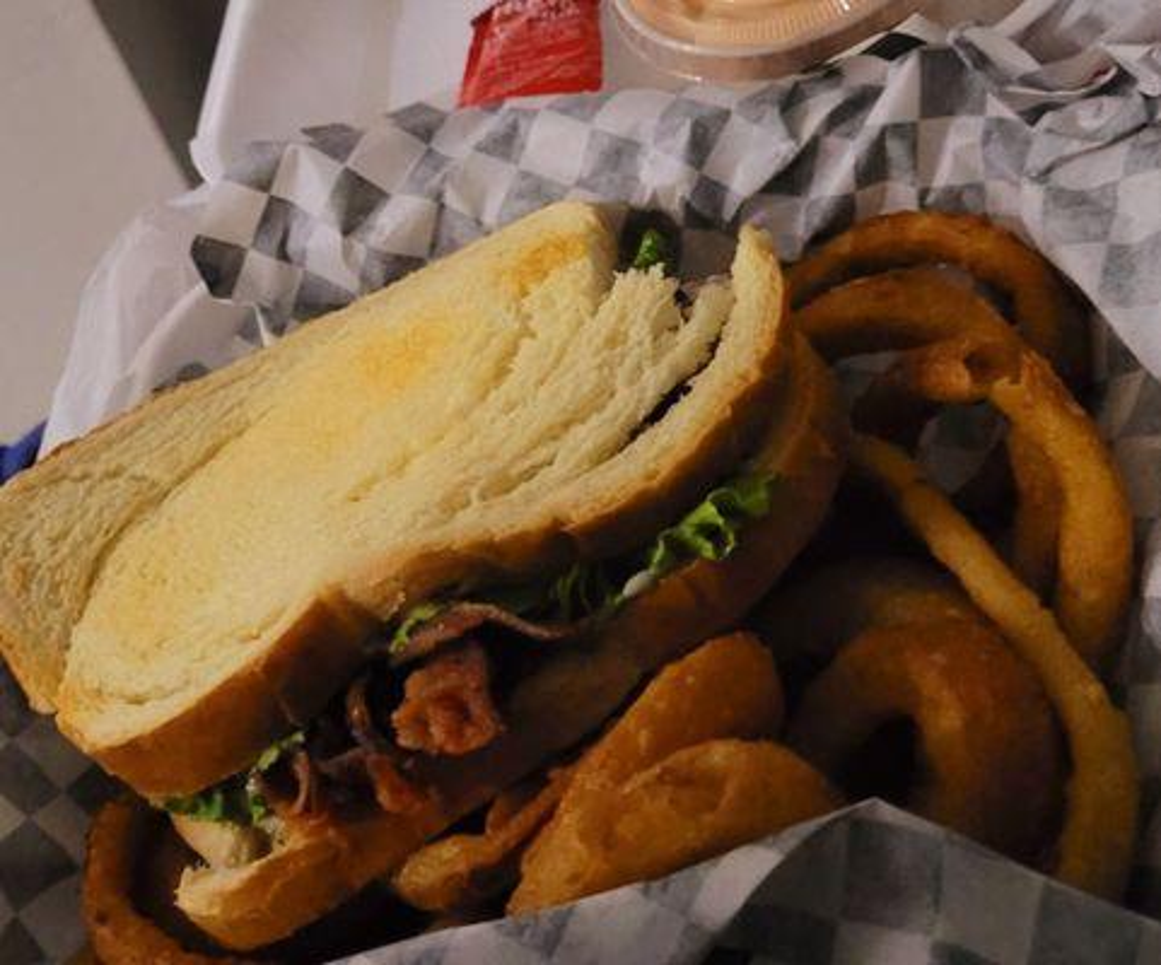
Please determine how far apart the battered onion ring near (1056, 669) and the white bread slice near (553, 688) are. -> 78 mm.
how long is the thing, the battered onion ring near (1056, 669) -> 78 mm.
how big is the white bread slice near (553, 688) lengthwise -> 126 mm.
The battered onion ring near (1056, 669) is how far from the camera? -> 343 mm.
